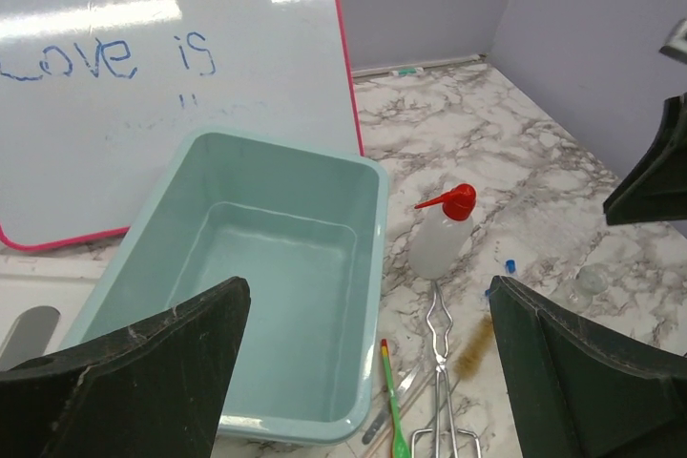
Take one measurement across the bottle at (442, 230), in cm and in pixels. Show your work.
Actual size: about 6.1 cm
Opposite edges: (420, 227), (470, 234)
Size in pixels = sqrt((470 - 420)^2 + (234 - 227)^2) = 50 px
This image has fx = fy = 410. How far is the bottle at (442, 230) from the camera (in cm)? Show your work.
Depth = focal length * actual size / size in pixels = 410 * 6.1 / 50 = 50.0 cm
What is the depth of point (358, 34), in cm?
78.1
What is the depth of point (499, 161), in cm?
75.6
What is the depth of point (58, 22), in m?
0.415
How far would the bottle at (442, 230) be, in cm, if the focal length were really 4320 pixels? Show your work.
Depth = focal length * actual size / size in pixels = 4320 * 6.1 / 50 = 527.0 cm
